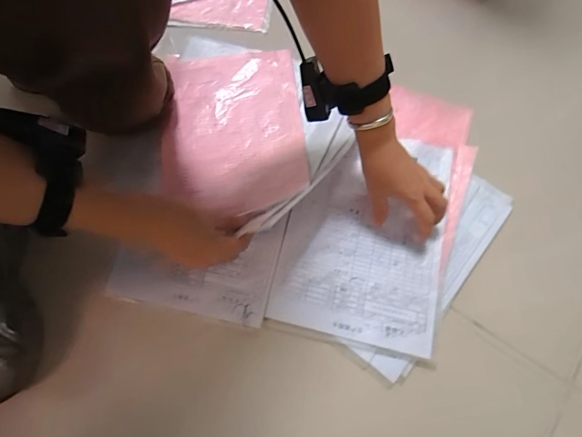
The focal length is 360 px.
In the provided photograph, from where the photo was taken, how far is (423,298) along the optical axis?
46.7cm

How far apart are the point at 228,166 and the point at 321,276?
20.4cm

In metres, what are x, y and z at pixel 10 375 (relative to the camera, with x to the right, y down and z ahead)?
(-0.319, 0.178, 0.411)

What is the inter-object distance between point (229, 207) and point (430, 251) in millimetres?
274

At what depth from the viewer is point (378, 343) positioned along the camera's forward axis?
1.485ft

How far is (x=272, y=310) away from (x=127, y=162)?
0.283 m

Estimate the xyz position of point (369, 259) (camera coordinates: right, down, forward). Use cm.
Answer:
(10.6, 5.5, 48.8)

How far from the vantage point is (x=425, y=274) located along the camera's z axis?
1.571 ft

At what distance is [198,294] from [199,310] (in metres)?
0.020

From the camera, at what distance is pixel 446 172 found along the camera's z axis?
0.529 meters

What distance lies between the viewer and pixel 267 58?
0.591m

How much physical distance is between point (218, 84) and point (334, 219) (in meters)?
0.286

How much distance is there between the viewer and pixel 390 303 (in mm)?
467

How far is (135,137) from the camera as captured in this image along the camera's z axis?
51.2cm

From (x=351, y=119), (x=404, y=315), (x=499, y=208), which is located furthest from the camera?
(x=499, y=208)

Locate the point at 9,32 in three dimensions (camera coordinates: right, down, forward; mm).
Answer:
(-274, -181, 353)

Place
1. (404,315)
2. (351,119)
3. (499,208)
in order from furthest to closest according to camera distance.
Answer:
1. (499,208)
2. (404,315)
3. (351,119)

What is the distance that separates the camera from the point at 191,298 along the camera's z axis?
474 mm

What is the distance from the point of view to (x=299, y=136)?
0.528m

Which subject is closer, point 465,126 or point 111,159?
point 111,159

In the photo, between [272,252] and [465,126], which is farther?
[465,126]

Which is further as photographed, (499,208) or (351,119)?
(499,208)

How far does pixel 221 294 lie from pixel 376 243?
0.713ft
